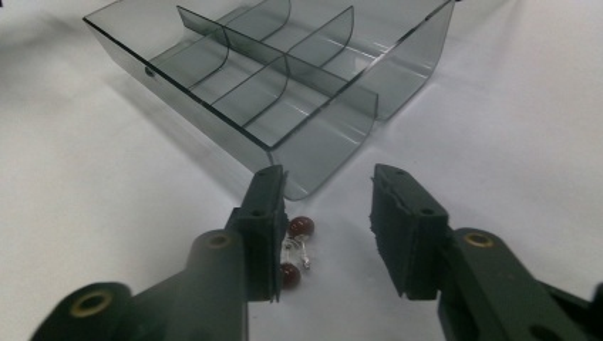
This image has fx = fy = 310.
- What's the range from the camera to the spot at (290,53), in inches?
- around 6.7 in
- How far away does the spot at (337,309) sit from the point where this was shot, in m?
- around 0.111 m
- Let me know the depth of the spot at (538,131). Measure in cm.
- around 14.4 cm
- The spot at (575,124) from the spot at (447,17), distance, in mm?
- around 78 mm
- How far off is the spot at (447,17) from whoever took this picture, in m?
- around 0.148 m
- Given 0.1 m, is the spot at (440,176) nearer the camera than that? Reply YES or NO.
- NO
